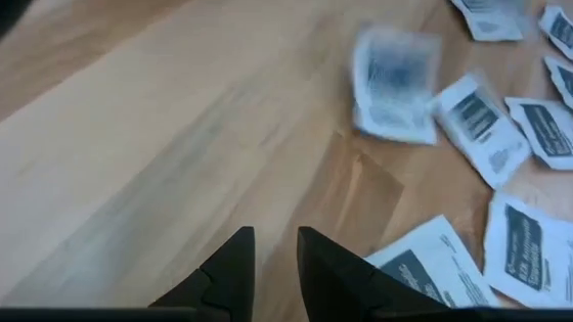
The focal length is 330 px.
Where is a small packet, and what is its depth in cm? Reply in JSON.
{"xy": [481, 131], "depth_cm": 17.7}
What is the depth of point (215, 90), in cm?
13.7
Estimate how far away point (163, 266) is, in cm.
10.5
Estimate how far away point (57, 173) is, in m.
0.11
